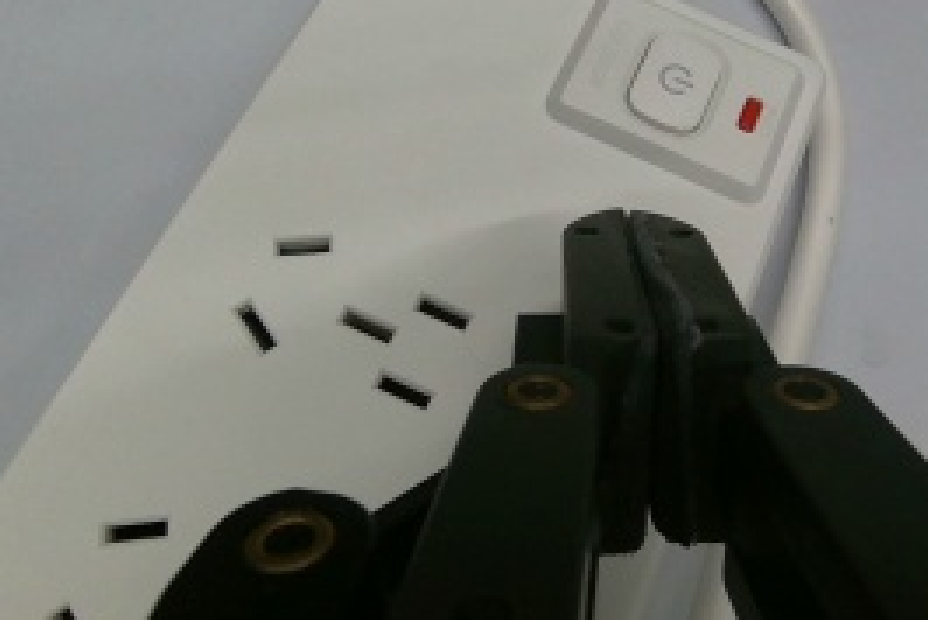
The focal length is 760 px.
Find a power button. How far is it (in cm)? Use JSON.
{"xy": [681, 71], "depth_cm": 12.7}
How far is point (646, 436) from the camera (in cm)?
8.0
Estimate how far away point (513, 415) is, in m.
0.07
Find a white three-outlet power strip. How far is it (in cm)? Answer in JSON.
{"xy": [499, 96], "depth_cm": 12.5}
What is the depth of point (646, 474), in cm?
8.1
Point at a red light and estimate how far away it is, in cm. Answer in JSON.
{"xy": [751, 110], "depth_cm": 12.7}
